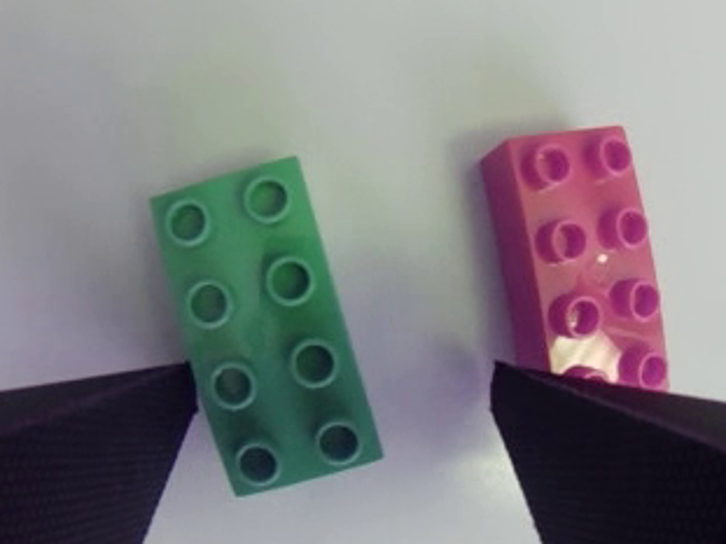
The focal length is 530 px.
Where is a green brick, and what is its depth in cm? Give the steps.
Pixel: (285, 407)
Edge pixels: (188, 350), (336, 307)
Size in pixels = sqrt((336 - 188)**2 + (350 - 307)**2) = 154 px
Physical size ~ 3.0 cm
Depth = focal length * physical size / size in pixels = 530 * 3.0 / 154 = 10.3 cm
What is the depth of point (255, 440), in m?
0.097
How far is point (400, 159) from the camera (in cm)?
12.5
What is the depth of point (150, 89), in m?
0.123
